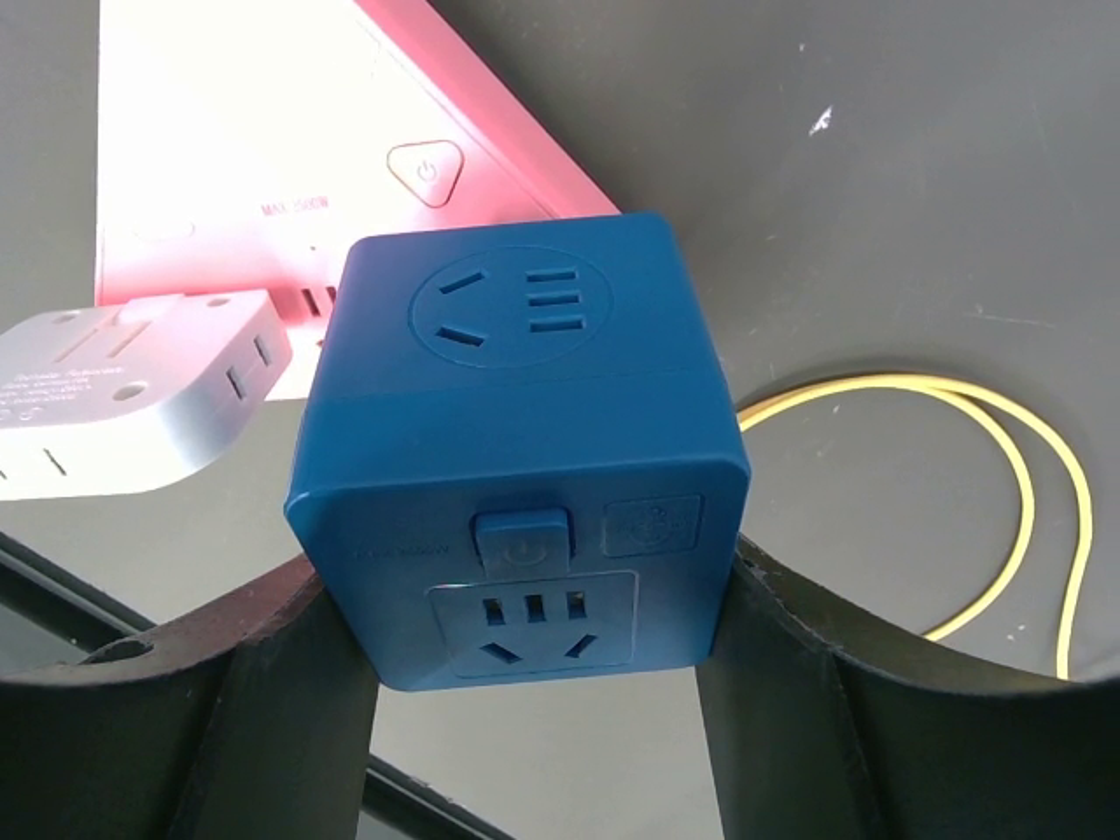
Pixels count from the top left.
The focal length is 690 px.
Suppose the plug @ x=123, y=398 leans over sideways onto the blue cube socket. Which side of the plug should be propped, right or left, camera's view? Return JSON. Answer: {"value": "right"}
If one person said the blue cube socket is left of the plug and another said the plug is left of the blue cube socket, which claim would be wrong, the second claim or the first claim? Return JSON. Answer: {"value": "the first claim"}
If the plug were put where the blue cube socket is and the blue cube socket where the plug is, would the blue cube socket be moving away from the camera? Return JSON. Answer: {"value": "yes"}
Is a small leftward camera yaw a good way to centre the pink triangular socket strip? Return JSON. Answer: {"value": "yes"}
Adding atmospheric haze in post, where far objects fade toward gray, which of the pink triangular socket strip or the blue cube socket would fade more toward gray? Return JSON. Answer: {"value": "the pink triangular socket strip"}
Once the picture is rotated 180 degrees, which would have the larger top-origin y pixel value, the plug or the pink triangular socket strip? Return JSON. Answer: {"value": "the pink triangular socket strip"}
